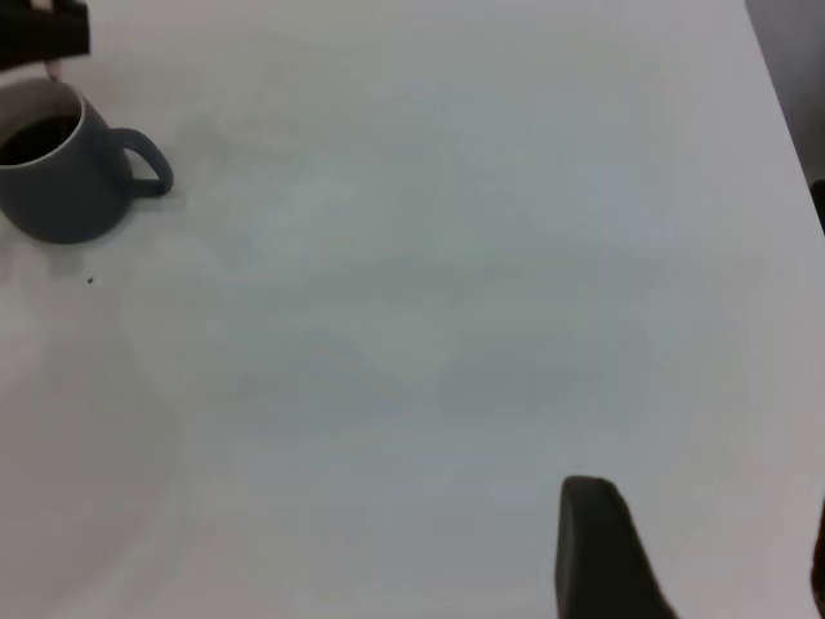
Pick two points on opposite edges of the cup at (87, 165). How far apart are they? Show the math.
Physical span ≈ 10.2 cm
Edge pixels: (87, 101), (87, 240)
Span in pixels = 240 − 101 = 139 px
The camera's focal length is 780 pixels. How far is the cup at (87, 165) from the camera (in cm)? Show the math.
Distance from the camera = focal length × physical span ÷ span in pixels = 780 × 10.2 ÷ 139 = 57.2 cm
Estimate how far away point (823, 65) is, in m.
1.139
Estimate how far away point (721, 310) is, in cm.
53.3
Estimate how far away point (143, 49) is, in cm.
67.9
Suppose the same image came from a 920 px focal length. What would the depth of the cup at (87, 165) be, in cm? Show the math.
Distance from the camera = focal length × physical span ÷ span in pixels = 920 × 10.2 ÷ 139 = 67.5 cm
